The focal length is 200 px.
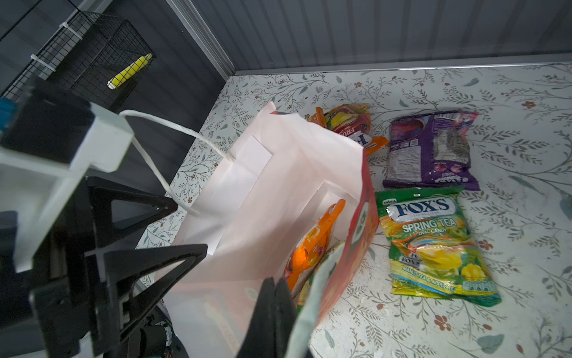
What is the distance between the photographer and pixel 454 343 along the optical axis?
277mm

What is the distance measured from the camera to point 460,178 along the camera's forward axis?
1.059 feet

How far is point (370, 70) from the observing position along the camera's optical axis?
0.518 meters

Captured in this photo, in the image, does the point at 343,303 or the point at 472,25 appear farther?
the point at 472,25

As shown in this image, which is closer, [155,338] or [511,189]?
[511,189]

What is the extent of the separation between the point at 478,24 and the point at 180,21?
765 millimetres

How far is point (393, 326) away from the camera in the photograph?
0.310 meters

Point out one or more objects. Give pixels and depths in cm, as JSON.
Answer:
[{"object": "purple packet", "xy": [433, 148], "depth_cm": 34.7}, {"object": "Spring Tea packet", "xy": [433, 245], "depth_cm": 29.9}]

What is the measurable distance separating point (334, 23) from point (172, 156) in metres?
0.626

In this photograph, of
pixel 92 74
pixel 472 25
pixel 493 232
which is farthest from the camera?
pixel 92 74

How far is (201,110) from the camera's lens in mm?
769

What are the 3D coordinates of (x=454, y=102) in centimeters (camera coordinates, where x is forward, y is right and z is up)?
(40.2, 35.9, 13.5)

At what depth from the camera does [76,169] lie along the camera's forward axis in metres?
0.109

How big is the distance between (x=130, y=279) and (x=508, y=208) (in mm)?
487

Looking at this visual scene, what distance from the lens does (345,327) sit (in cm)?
33.3

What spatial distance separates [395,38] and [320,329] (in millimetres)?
601

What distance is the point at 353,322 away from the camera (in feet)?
1.088

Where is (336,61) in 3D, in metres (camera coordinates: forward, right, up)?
(0.592, 0.181, 0.311)
